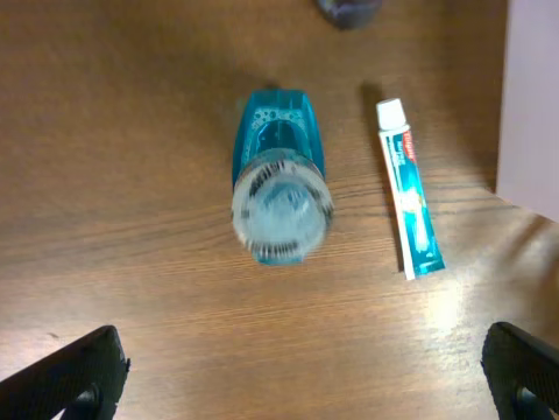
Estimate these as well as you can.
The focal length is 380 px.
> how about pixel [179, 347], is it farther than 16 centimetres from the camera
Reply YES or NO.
YES.
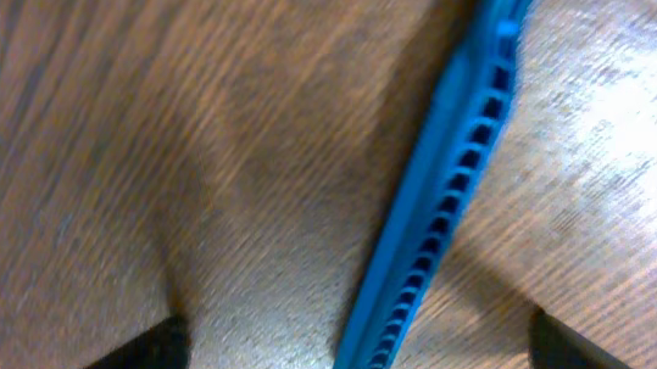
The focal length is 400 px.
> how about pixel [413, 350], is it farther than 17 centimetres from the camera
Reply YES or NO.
NO.
